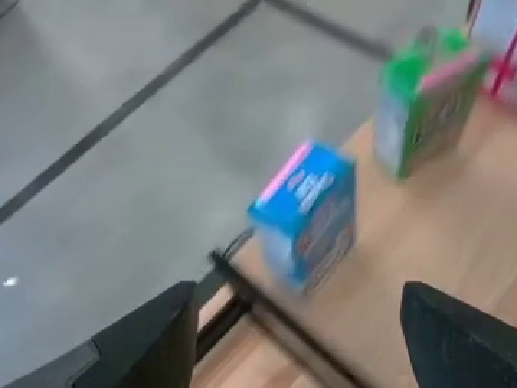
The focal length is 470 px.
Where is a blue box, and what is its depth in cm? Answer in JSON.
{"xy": [304, 209], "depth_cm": 30.5}
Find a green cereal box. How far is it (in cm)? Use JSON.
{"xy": [435, 74], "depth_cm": 34.2}
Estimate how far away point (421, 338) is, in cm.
9.5
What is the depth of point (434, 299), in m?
0.09
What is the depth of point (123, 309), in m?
1.56
